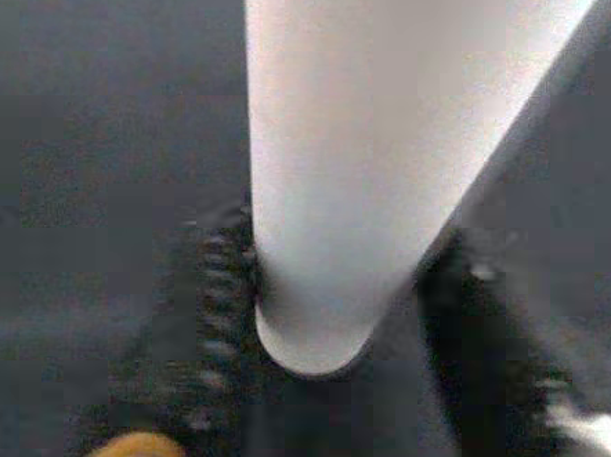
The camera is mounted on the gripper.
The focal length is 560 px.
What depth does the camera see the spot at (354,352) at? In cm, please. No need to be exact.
10
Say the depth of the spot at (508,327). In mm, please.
67
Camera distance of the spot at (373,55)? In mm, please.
51
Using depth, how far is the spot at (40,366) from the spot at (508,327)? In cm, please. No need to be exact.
8
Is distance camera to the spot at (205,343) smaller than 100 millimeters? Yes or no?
Yes.
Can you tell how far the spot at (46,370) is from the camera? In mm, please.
105
